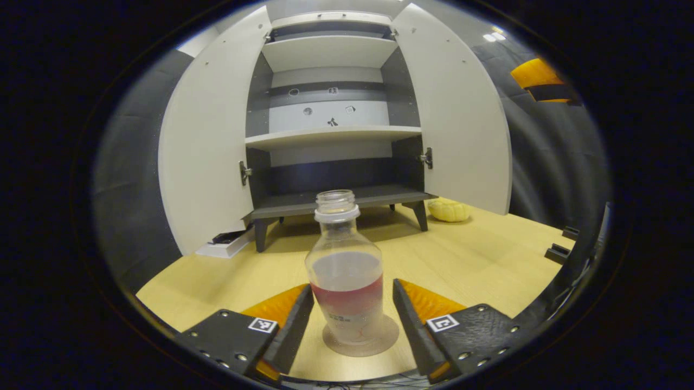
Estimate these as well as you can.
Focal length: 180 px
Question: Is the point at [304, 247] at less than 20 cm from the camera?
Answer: No.

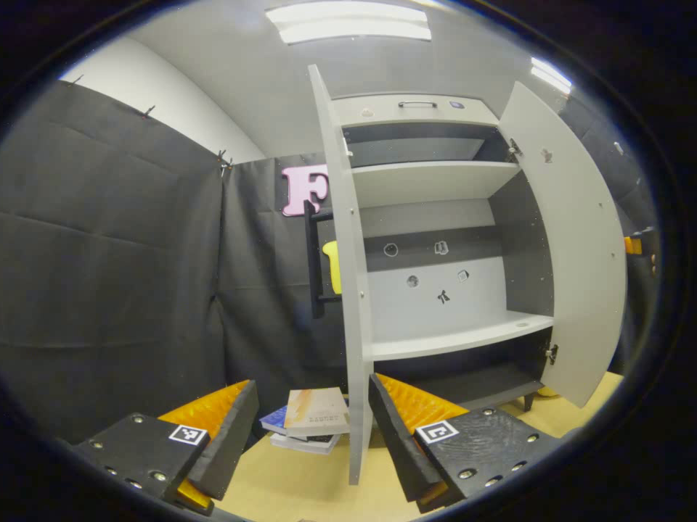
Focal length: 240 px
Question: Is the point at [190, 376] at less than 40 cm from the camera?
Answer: No.

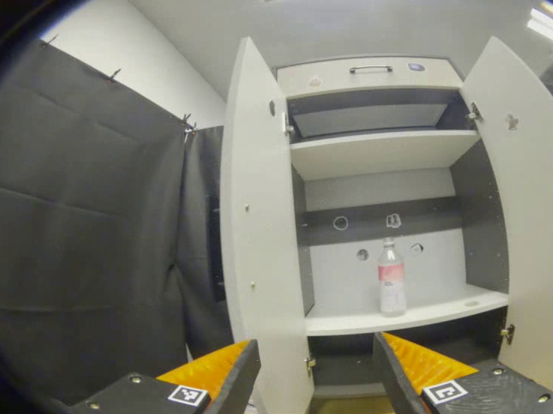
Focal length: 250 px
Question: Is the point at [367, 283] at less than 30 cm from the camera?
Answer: No.

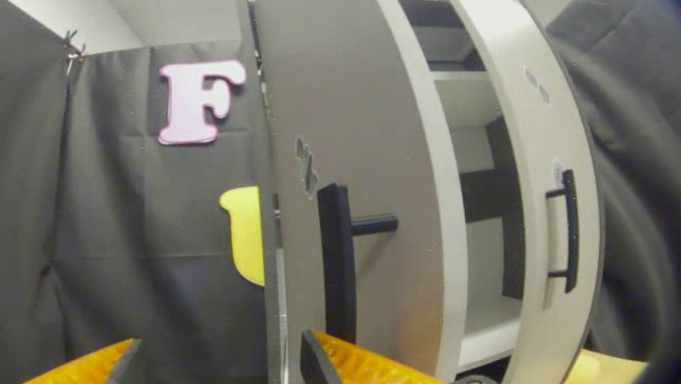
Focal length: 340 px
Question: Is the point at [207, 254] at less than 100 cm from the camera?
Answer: Yes.

